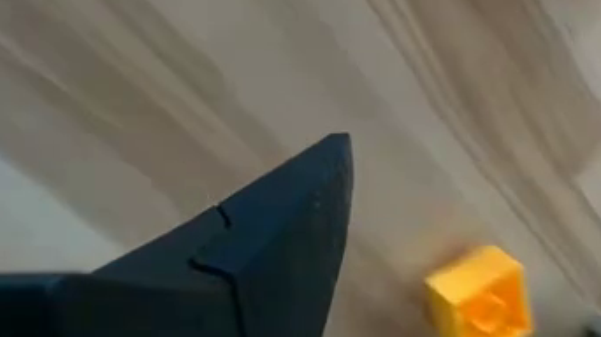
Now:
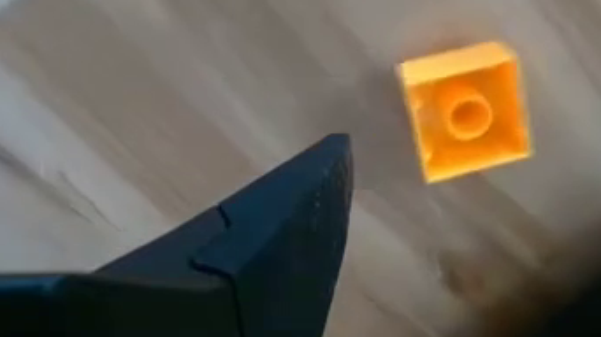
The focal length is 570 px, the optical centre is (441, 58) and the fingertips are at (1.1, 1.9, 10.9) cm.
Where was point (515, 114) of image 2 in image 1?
[521, 305]
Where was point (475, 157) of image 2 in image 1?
out of view
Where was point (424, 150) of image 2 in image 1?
out of view
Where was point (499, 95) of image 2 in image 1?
[509, 293]
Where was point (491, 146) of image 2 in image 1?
[506, 330]
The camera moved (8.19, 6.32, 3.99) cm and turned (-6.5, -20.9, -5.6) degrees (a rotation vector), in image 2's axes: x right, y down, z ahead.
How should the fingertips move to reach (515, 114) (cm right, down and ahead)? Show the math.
Match in image 1: (521, 305)
Lens distortion: small
Corrected for the turn = (521, 305) rotated by (6.5, 20.9, 5.6) degrees = (721, 273)
Parallax in x = 721 - 515 = 206 px
Pixels from centre = 721 - 441 = 280 px
Depth = (focal length × move right - pixels from centre × move ahead) / parallax = (570 × 8.19 - 280 × 3.99) / 206 = (4668.3 - 1117.2) / 206 = 3551.1 / 206 = 17.2 cm
Right of the camera = (x - centre x) × depth / focal length = (515 - 441) × 17.2 / 570 = 2.2 cm
Down from the camera = (y - centre y) × depth / focal length = (114 - 58) × 17.2 / 570 = 1.7 cm
From the fingertips = (right, down, depth) - fingertips = (2.2, 1.7, 17.2) - (1.1, 1.9, 10.9) = (1.1, -0.2, 6.3) cm
Between the fingers? no
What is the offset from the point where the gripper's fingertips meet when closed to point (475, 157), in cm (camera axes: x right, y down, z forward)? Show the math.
Match in image 1: out of view, so can't triangulate
Depth by eye ≈ 17.5 cm
Right of the camera = (x - centre x) × depth / focal length = (475 - 441) × 17.5 / 570 = 1.0 cm
Down from the camera = (y - centre y) × depth / focal length = (157 - 58) × 17.5 / 570 = 3.0 cm
From the fingertips = (right, down, depth) - fingertips = (1.0, 3.0, 17.5) - (1.1, 1.9, 10.9) = (-0.1, 1.1, 6.6) cm
Between the fingers? no
